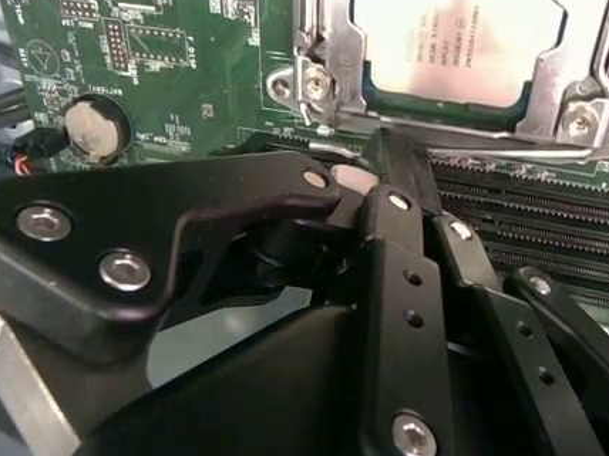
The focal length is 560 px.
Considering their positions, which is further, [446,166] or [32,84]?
[32,84]

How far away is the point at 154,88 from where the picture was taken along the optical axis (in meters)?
0.182

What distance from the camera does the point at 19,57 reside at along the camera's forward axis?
0.637 ft

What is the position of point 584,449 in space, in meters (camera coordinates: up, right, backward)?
(-0.029, 0.036, -0.072)

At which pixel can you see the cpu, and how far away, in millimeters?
(460, 10), 128 millimeters

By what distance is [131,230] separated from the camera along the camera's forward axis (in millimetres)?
78

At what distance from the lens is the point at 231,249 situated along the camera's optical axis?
0.356ft

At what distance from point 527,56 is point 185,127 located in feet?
0.356

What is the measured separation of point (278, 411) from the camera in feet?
0.227

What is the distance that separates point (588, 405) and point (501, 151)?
74 mm

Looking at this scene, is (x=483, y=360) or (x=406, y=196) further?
(x=406, y=196)

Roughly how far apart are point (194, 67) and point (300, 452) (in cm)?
13.4

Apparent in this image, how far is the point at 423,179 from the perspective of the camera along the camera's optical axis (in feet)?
0.452

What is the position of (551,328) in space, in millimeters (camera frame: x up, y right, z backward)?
(-20, 48, -106)

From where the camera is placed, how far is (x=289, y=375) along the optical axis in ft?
0.245

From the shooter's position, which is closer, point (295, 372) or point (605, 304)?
point (295, 372)

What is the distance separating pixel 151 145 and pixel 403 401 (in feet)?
0.498

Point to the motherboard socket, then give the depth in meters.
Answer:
(330, 90), 0.154 meters

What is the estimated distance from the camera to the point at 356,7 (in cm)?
13.8
